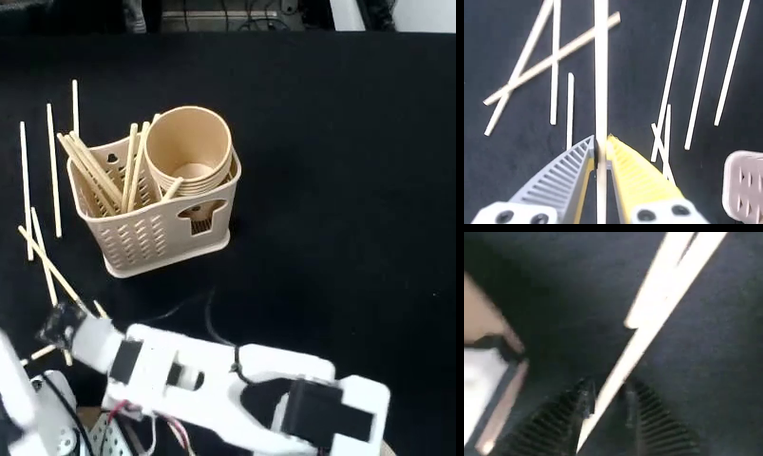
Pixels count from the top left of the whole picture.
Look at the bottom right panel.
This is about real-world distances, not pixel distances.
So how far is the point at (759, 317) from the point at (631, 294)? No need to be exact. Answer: The segment joining the point at (759, 317) and the point at (631, 294) has a length of 0.05 metres.
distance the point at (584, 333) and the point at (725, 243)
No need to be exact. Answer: The point at (584, 333) and the point at (725, 243) are 0.06 metres apart.
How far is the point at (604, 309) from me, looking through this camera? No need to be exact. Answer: The estimated depth of the point at (604, 309) from the camera is 0.11 metres.
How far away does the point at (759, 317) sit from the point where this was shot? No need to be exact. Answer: The camera is separated from the point at (759, 317) by 0.10 metres.
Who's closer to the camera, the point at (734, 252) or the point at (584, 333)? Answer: Looking at the point at (734, 252) and the point at (584, 333), what sits nearer the lens is the point at (734, 252).
